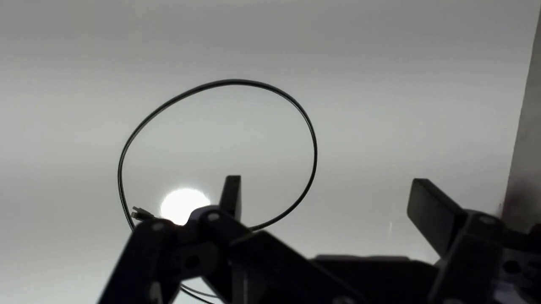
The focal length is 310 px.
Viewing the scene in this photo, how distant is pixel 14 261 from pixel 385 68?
49.7 cm

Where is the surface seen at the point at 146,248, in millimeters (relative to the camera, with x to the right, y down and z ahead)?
(-38, 29, 95)

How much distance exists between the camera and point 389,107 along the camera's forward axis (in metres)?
0.369

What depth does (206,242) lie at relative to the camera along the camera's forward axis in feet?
0.361

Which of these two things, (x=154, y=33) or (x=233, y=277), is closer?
(x=233, y=277)

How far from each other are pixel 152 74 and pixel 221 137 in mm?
97

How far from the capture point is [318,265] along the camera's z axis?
0.083m

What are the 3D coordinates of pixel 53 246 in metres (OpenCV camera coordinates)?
(-0.265, 0.113, 0.378)

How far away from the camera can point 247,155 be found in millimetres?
369

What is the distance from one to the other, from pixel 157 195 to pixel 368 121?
0.881ft

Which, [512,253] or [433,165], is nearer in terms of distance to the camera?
[512,253]

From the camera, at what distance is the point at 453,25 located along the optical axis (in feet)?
1.116

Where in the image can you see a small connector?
(141,214)

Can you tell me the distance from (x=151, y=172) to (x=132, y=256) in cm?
28.4

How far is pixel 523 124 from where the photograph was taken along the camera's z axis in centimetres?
40.8

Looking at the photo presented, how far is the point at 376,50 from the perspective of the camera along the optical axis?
0.339 meters

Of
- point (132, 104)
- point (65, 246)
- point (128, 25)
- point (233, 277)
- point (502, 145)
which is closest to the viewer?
point (233, 277)

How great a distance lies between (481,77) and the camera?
0.371 meters
